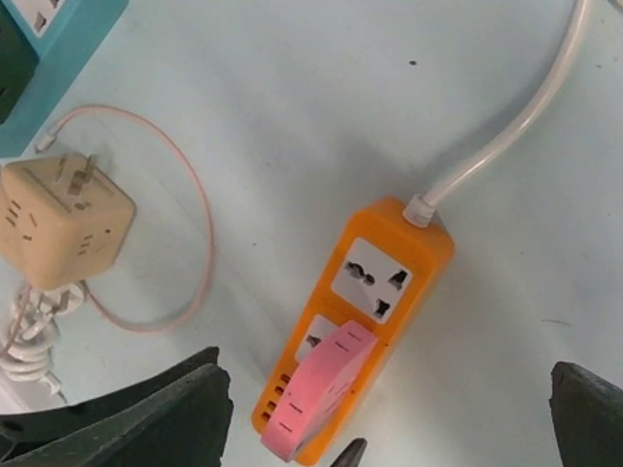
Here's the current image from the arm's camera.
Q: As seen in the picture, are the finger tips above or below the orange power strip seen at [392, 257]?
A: Below.
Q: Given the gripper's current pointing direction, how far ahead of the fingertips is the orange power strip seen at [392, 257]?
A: 11.6 centimeters.
